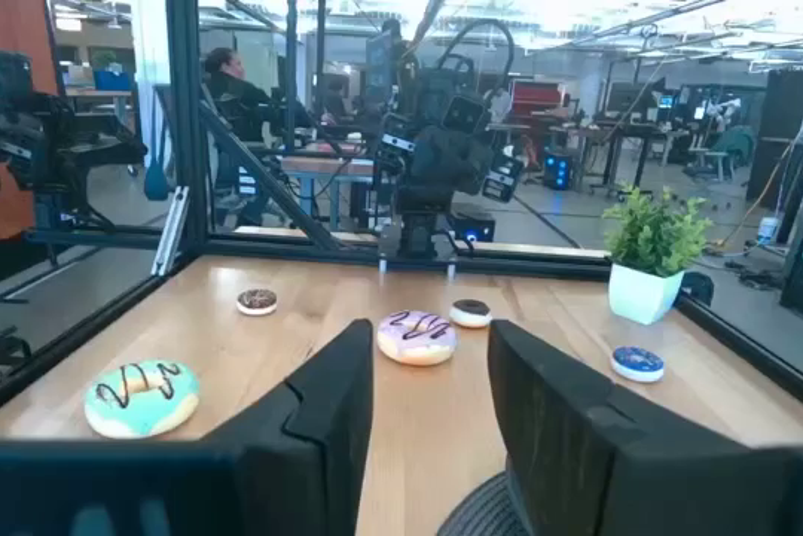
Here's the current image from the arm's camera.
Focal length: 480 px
Input: If every pixel's x is replaced by image width minus x, does the pink donut at pixel (x=417, y=335) then sit to the right or left of the green donut at pixel (x=140, y=398)?
Output: left
Input: Scanning the image from left to right, is the green donut at pixel (x=140, y=398) passed before the pink donut at pixel (x=417, y=335)?
Output: yes
